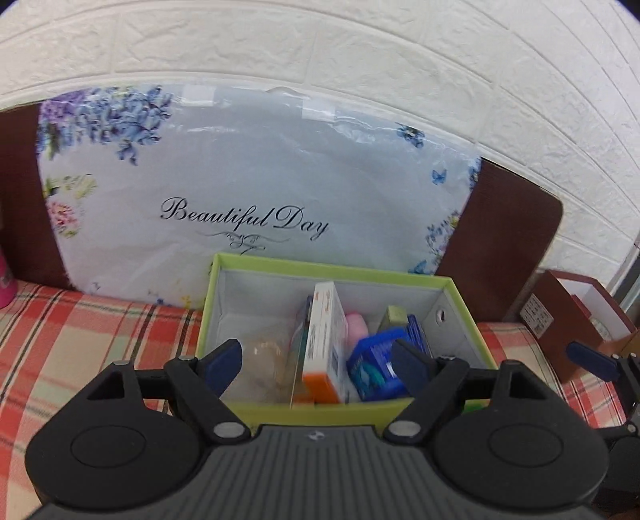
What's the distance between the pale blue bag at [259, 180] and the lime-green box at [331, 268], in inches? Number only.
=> 4.6
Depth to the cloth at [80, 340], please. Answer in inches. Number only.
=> 10.1
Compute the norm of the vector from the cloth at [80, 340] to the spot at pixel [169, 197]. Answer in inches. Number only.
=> 7.8
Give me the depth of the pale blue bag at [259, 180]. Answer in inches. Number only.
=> 10.4
